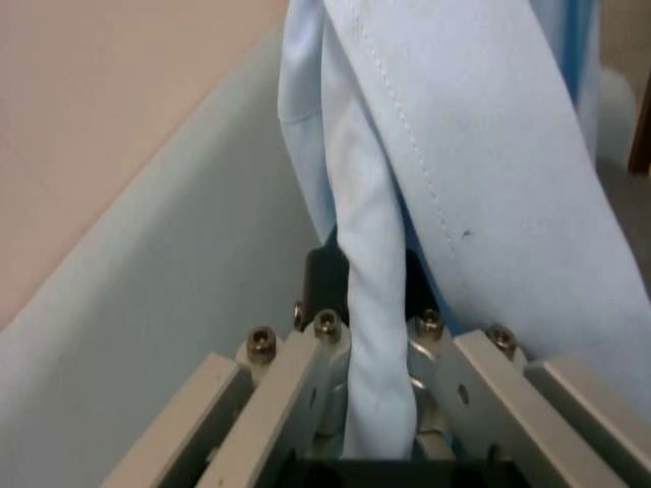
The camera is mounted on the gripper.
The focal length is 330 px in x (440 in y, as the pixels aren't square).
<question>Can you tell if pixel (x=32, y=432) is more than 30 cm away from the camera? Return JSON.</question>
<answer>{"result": true}</answer>
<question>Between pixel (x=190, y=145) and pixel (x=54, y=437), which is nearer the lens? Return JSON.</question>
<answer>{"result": "pixel (x=54, y=437)"}</answer>
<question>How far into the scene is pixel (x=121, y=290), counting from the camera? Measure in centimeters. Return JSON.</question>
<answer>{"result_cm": 47.3}</answer>
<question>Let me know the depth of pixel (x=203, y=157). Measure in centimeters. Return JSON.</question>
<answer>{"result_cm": 58.4}</answer>
